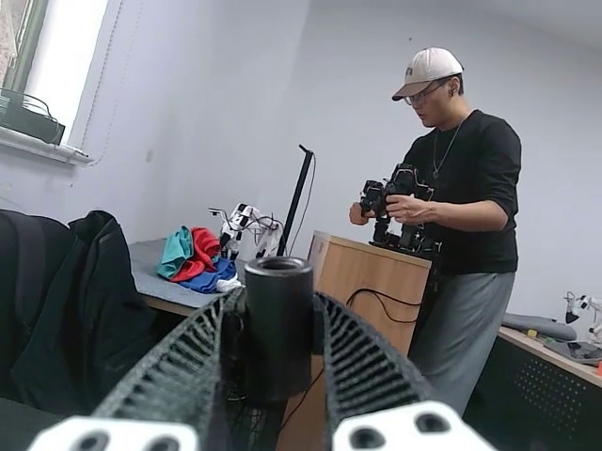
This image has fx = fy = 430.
depth from camera for pixel 326,190
1.79 m

Say how far pixel 549,252 is from pixel 326,190.
1.01 m

Please report the distance between the lens and pixel 549,252.
1.86 m

At what distance from the camera does pixel 340,88 appear?
1.77 m

Looking at this photo, what's the depth of pixel 242,132?
1.74 m

distance from camera to pixel 552,22?
1.80 m

